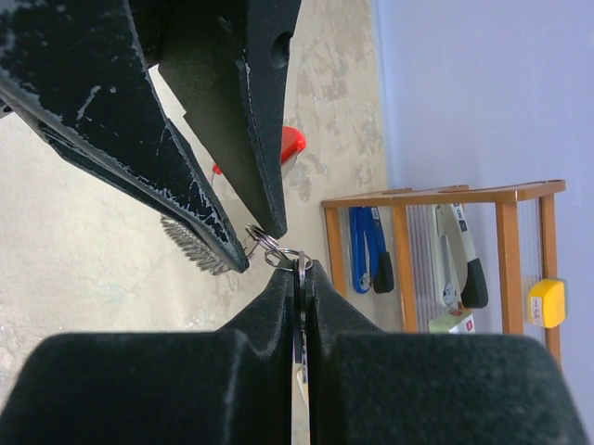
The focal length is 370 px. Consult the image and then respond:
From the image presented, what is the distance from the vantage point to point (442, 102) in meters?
0.60

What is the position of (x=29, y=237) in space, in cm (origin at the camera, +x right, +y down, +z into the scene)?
(-28.3, 1.1, 37.1)

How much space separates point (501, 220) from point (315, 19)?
42.6 centimetres

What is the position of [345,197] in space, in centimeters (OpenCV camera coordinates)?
(6.9, -4.9, 59.6)

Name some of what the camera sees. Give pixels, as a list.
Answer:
- key [300, 320]

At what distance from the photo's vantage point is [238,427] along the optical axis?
0.113 ft

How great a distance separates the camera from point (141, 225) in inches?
17.03

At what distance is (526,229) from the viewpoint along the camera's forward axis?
37.2cm

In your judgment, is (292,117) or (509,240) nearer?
(509,240)

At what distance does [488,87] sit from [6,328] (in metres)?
0.68

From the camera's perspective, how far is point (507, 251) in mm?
345

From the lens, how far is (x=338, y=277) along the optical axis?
1.922ft

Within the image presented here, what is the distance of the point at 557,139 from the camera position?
1.562 ft

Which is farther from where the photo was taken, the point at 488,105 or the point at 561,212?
the point at 488,105

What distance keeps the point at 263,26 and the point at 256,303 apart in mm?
68

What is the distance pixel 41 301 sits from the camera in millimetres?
378

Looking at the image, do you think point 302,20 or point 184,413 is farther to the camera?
point 302,20

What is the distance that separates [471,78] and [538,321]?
375 millimetres
